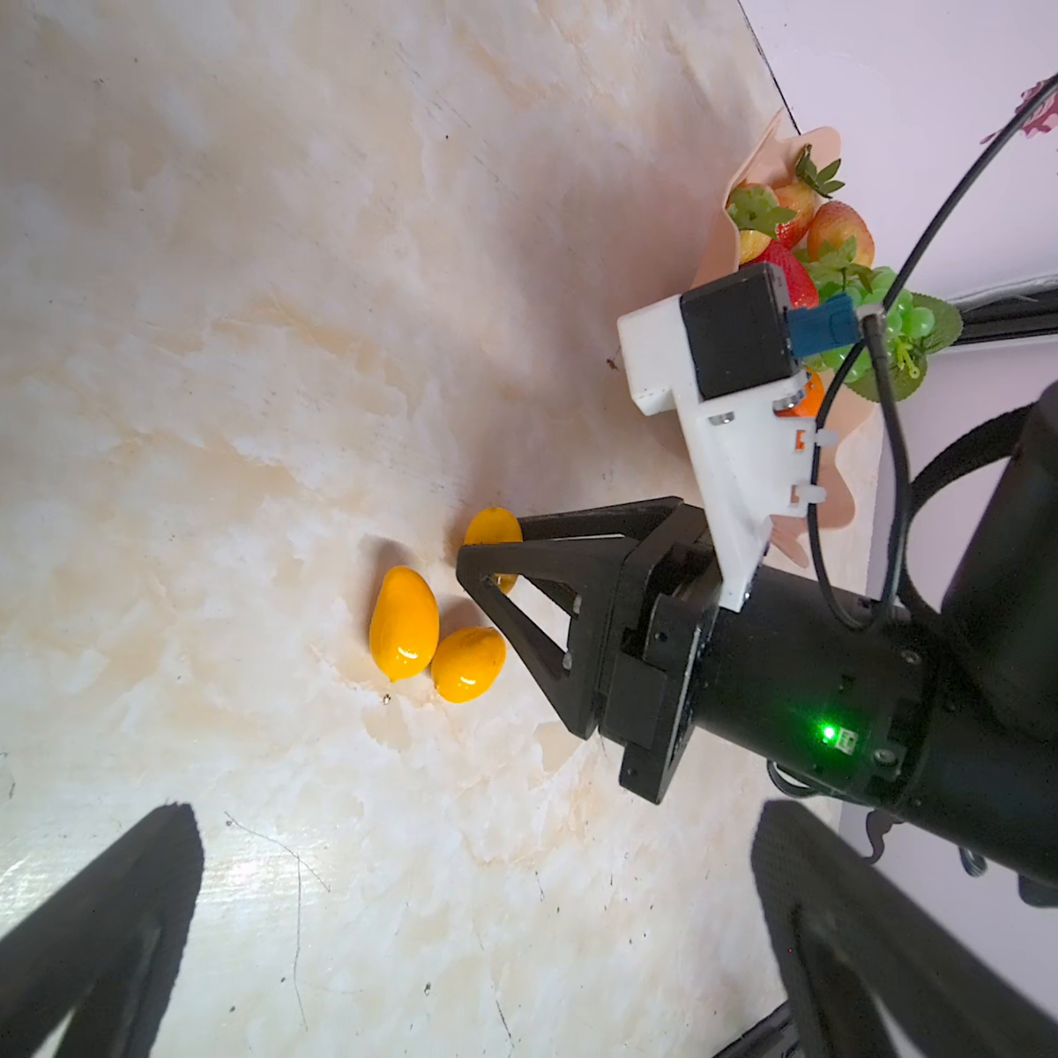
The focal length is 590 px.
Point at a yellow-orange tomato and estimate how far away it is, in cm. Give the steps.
Location: (406, 611)
Edges: (371, 622), (438, 626)
Size in pixels = sqrt((438 - 371)**2 + (626 - 622)**2) = 67 px
Physical size ~ 2.5 cm
Depth = focal length * physical size / size in pixels = 590 * 2.5 / 67 = 22.0 cm
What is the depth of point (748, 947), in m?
0.495
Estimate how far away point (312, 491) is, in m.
0.206
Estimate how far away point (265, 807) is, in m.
0.199
